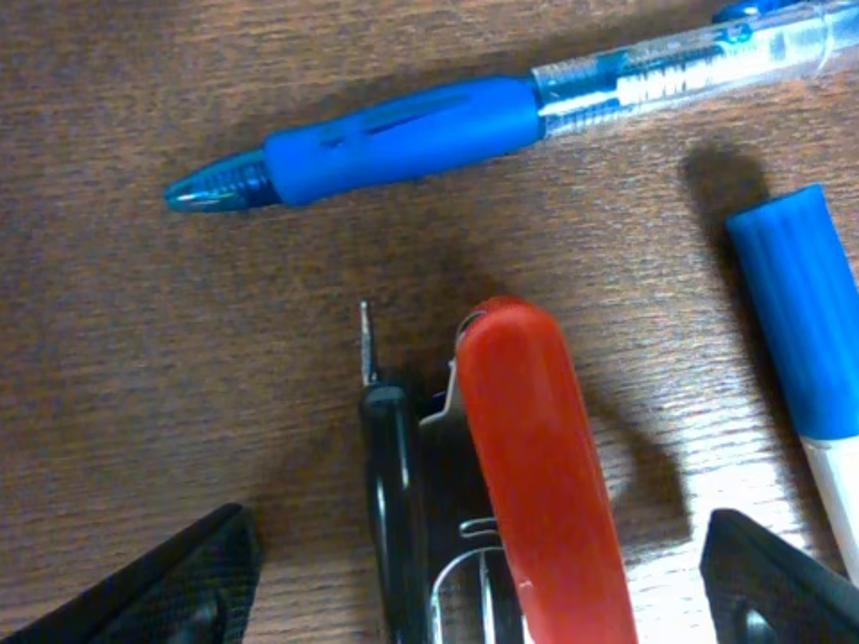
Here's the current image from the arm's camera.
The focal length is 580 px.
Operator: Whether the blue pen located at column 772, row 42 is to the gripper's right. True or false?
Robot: true
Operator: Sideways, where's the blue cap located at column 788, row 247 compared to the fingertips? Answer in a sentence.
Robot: That's 0.047 meters right.
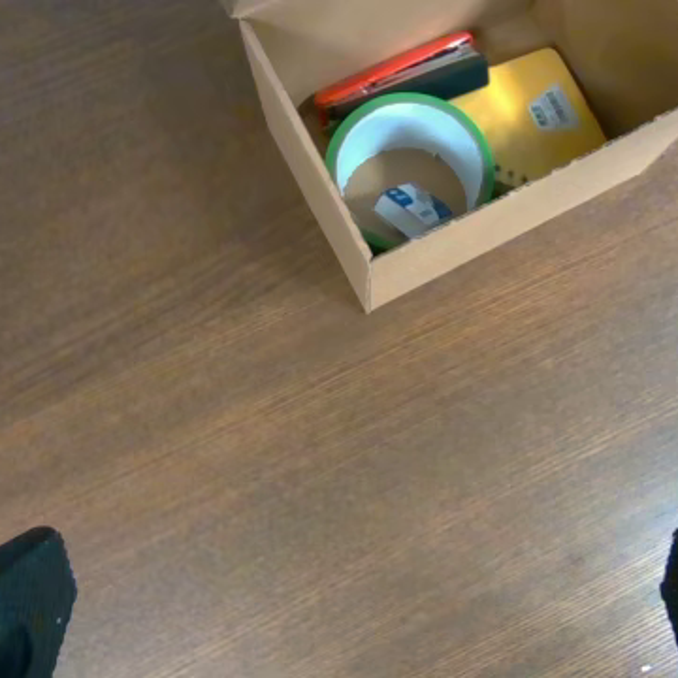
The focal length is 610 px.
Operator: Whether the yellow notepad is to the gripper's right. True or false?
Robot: true
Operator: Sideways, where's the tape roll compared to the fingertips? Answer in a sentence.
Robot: That's 0.015 meters right.
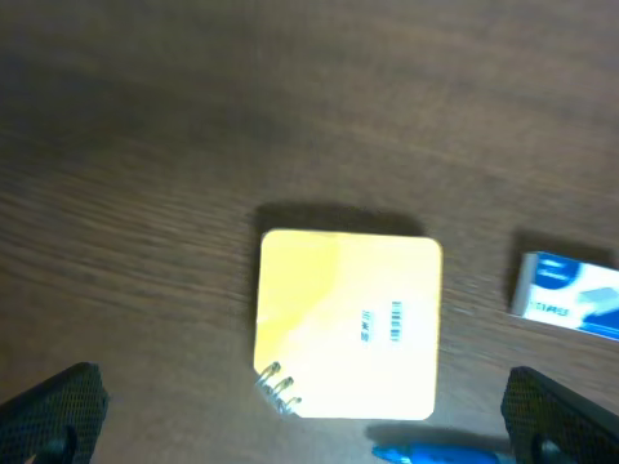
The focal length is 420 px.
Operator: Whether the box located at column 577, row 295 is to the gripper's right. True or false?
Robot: true
